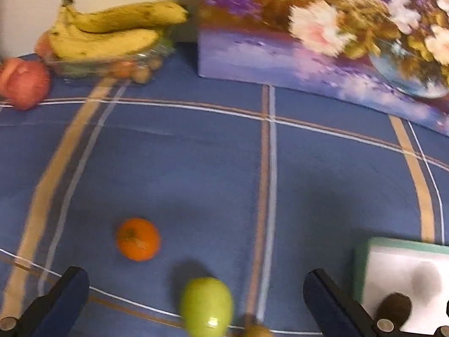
### narrower than 0.02 metres, the orange @ (139, 241)? Write 1 for yes and 0 for no.
0

### Which has more distance from the camera: the orange @ (139, 241) or the blue cloth?
The blue cloth.

